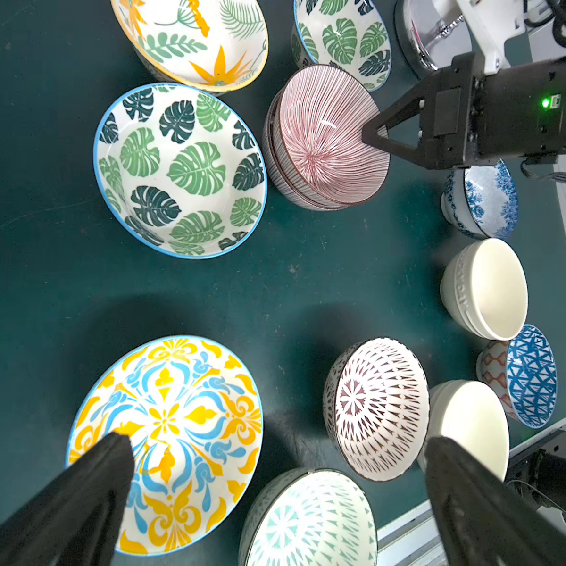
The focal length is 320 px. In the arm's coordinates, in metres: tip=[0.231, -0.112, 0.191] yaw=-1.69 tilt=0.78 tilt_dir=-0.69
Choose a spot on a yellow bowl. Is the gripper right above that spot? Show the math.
Yellow bowl: pixel (200, 42)
Where the gripper would land: (175, 379)
Error right in the picture ≈ 0.007 m
Error up in the picture ≈ 0.278 m
Picture right, in the arm's axes = (cos(yaw), sin(yaw)) = (cos(-1.69), sin(-1.69)) = (-0.119, -0.993)
Picture up, in the arm's axes = (-sin(yaw), cos(yaw)) = (0.993, -0.119)
Move = error right × picture right + error up × picture up = 0.007 × (-0.119, -0.993) + 0.278 × (0.993, -0.119) = (0.275, -0.040) m
Goal = tip + move = (0.231, -0.112) + (0.275, -0.040) = (0.506, -0.152) m
Length of the move = √(0.275² + (-0.040)²) = 0.278 m
Lined up (within 0.02 m)? 0.278 ≥ 0.02, so no
